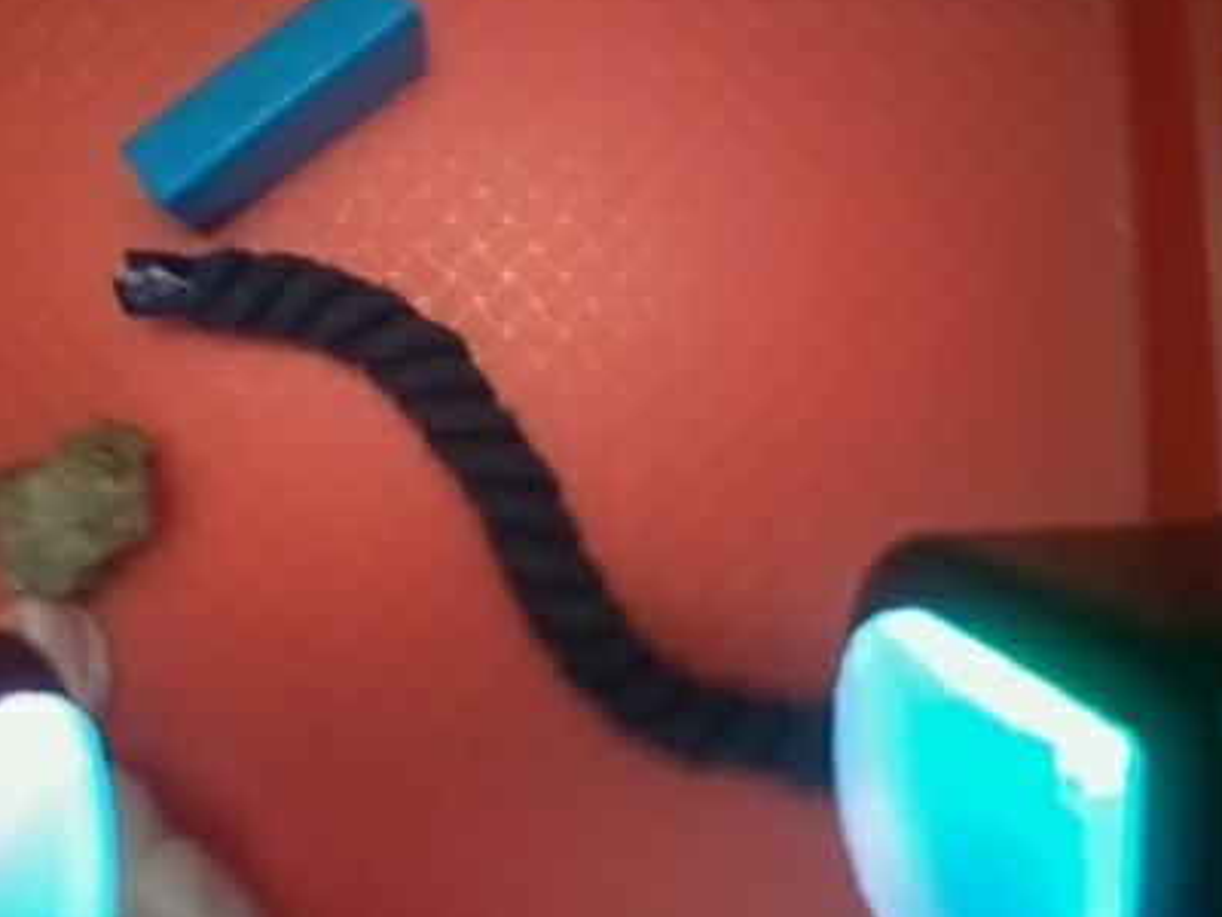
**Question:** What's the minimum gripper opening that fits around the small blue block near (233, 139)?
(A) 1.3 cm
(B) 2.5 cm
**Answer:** B

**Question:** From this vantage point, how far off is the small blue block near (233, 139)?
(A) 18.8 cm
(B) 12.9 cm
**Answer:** A

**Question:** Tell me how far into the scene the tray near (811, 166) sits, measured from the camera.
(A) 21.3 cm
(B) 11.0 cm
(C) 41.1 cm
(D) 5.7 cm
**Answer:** A

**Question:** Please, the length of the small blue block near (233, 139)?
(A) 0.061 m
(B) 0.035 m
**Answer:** A

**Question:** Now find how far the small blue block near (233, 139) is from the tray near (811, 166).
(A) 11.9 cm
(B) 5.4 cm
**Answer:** A

